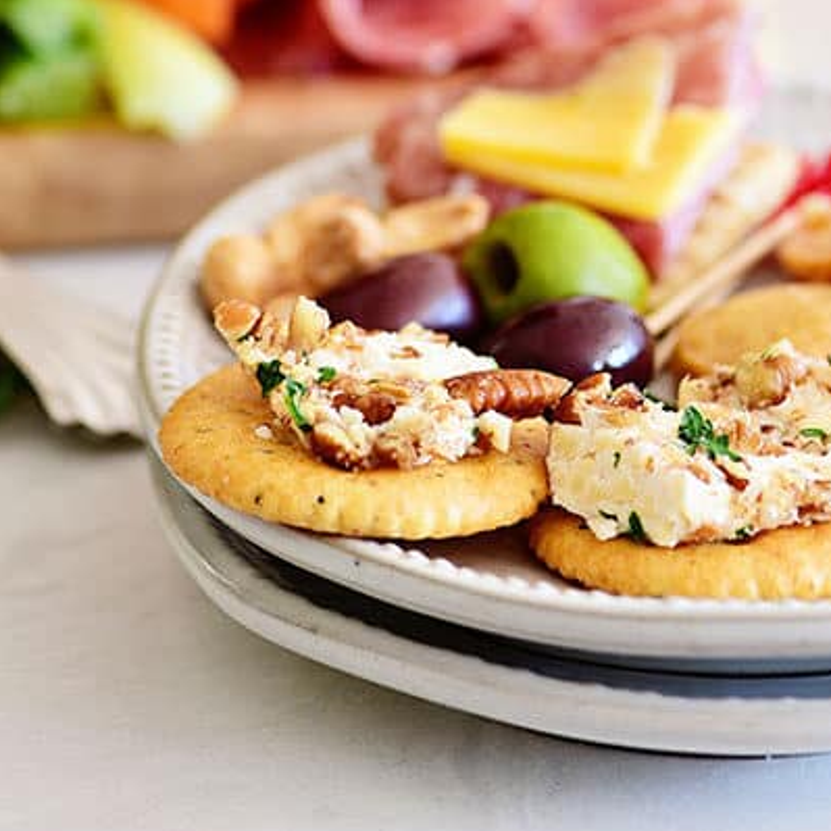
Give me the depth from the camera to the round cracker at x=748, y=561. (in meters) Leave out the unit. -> 0.50
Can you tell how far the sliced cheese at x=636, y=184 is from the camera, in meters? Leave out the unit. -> 0.58
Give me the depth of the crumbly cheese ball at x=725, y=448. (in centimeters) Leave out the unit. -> 51
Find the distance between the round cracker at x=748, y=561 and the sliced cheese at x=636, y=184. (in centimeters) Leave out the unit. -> 9
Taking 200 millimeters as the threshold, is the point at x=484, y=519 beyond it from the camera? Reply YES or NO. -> YES
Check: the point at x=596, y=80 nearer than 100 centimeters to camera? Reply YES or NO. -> YES
